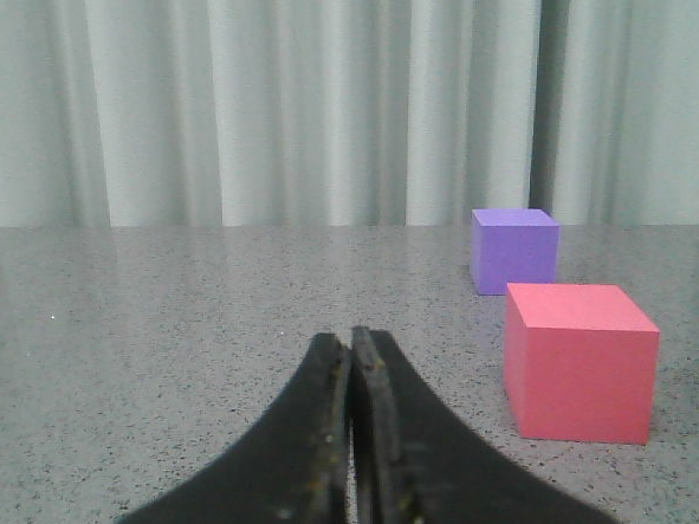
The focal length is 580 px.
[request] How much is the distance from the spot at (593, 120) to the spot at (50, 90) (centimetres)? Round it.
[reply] 65 centimetres
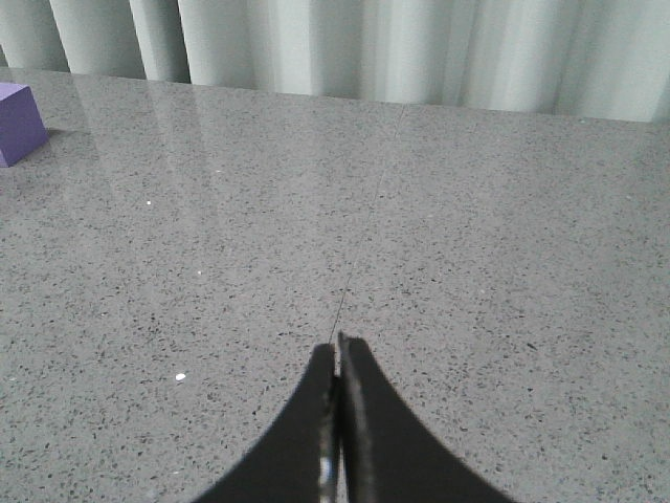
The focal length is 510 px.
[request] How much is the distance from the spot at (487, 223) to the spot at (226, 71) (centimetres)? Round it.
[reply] 42 centimetres
